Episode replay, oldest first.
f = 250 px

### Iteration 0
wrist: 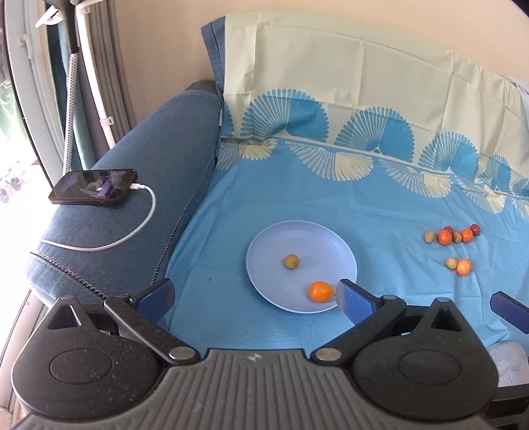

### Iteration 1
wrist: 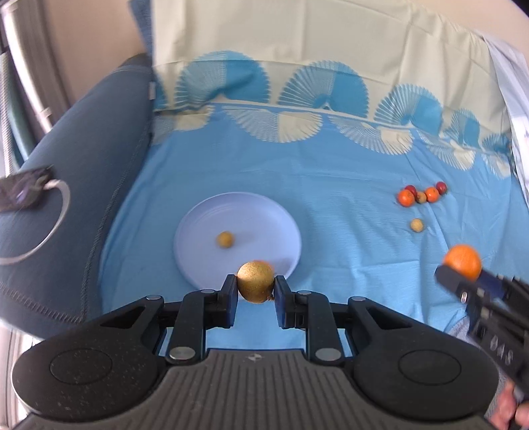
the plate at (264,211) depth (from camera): 43.8cm
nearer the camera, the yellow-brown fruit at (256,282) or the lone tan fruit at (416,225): The yellow-brown fruit
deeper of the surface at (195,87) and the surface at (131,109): The surface at (195,87)
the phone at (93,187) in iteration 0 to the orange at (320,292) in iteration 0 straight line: 39.6cm
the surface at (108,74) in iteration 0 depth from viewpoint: 69.6cm
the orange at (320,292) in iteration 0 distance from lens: 37.6cm
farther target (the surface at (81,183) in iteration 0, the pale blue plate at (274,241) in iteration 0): The pale blue plate at (274,241) in iteration 0
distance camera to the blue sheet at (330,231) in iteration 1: 43.5cm
